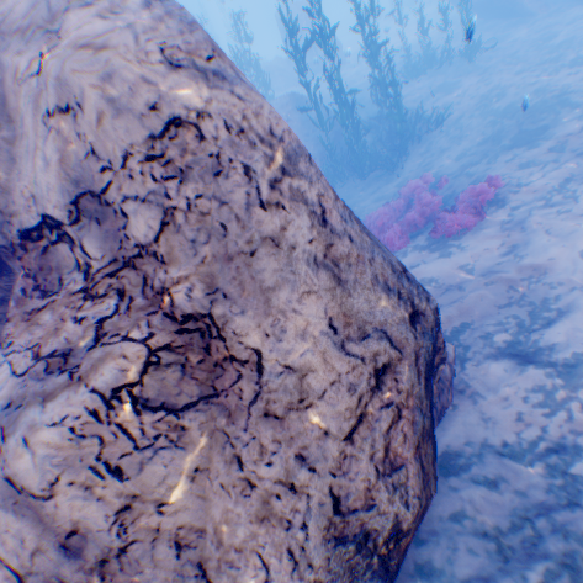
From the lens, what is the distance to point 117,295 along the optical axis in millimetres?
3174

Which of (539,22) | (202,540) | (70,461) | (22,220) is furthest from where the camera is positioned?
(539,22)

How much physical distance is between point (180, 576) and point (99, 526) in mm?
701

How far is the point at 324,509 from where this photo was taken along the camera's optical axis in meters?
2.72

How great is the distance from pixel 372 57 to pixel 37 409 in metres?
17.0

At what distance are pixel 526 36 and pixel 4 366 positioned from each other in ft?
78.6

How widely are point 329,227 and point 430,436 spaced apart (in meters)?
2.08

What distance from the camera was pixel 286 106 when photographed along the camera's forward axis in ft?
66.4

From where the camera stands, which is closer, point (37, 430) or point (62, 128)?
point (37, 430)

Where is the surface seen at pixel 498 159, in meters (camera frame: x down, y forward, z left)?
(-3.94, 11.93, -6.31)

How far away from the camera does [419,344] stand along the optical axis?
325cm

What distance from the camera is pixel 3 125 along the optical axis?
354cm

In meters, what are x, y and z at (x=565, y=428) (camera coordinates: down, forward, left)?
(1.81, 4.82, -3.63)

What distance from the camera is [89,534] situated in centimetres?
270

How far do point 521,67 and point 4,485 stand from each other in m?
20.4

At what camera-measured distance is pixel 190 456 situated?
2.95 m

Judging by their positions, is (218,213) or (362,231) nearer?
(218,213)

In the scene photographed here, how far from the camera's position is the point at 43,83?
3.16 m

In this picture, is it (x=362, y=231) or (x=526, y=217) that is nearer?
(x=362, y=231)

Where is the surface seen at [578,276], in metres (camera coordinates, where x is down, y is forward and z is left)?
(-0.26, 6.88, -5.25)

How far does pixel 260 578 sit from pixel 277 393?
1379 millimetres

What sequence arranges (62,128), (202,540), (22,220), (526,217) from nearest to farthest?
(202,540)
(62,128)
(22,220)
(526,217)

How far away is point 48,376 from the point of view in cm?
295
